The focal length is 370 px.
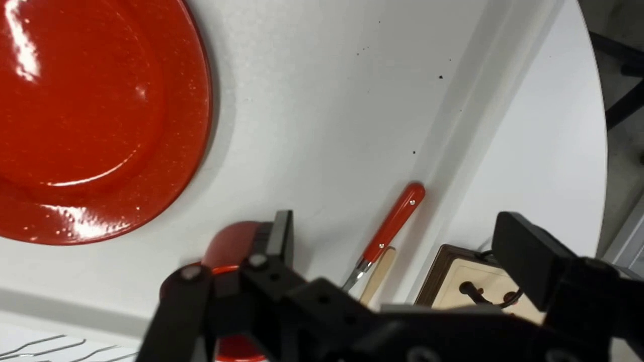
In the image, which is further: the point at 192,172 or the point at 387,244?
the point at 387,244

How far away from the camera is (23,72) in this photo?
0.276 meters

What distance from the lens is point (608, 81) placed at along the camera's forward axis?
1025mm

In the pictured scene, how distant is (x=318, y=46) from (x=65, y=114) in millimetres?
204

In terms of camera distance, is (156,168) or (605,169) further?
(605,169)

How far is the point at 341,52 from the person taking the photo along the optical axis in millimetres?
291

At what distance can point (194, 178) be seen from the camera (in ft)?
1.041

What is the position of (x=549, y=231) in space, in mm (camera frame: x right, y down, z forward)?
(219, 47, 353)

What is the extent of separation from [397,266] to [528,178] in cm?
14.3

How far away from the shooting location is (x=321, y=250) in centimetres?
35.1

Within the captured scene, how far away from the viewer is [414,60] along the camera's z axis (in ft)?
0.971

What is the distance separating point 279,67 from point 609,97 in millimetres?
1142

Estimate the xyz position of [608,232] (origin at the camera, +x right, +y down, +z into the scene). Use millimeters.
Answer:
(938, 166, 1205)

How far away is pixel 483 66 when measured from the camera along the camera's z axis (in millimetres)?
295

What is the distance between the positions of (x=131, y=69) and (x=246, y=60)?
86 mm

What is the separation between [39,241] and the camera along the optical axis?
0.304 metres

